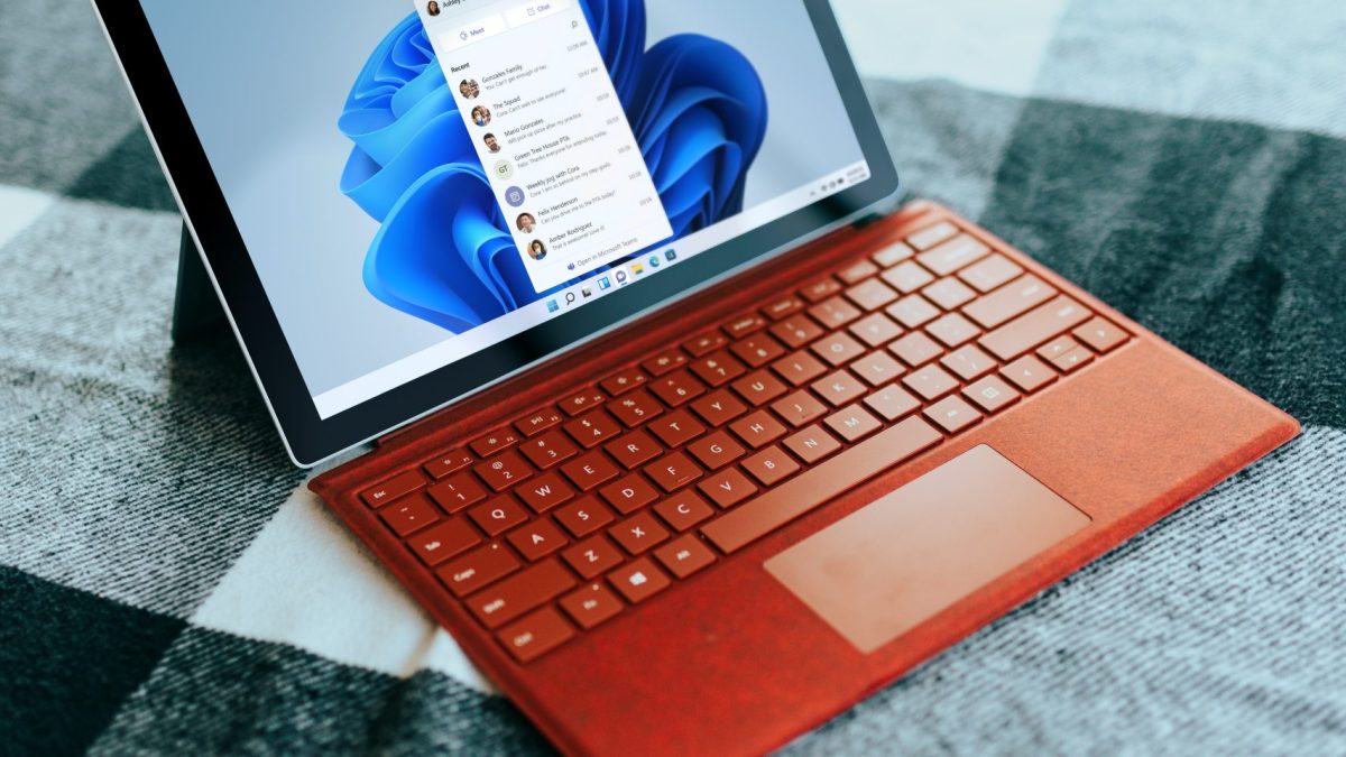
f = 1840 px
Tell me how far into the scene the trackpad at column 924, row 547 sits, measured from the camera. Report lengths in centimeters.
58.4 cm
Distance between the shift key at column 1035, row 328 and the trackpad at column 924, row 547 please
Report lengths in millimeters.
127 mm
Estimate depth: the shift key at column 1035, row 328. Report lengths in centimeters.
67.3 cm
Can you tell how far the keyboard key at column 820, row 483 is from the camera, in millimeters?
609 mm
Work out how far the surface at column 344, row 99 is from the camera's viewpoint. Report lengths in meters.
0.617 m
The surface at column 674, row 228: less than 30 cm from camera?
no
